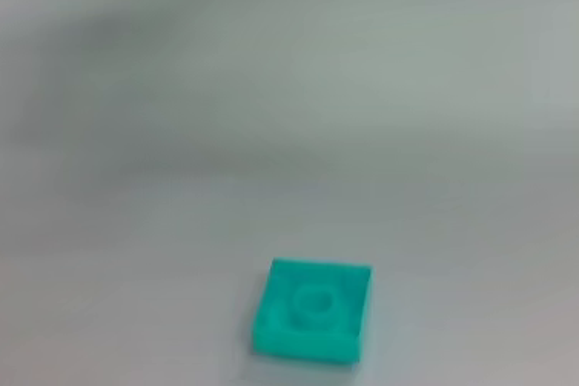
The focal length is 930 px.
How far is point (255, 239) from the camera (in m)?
0.323
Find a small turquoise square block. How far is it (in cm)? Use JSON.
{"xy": [315, 302], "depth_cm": 27.6}
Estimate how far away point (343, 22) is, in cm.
46.7
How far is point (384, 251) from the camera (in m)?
0.310
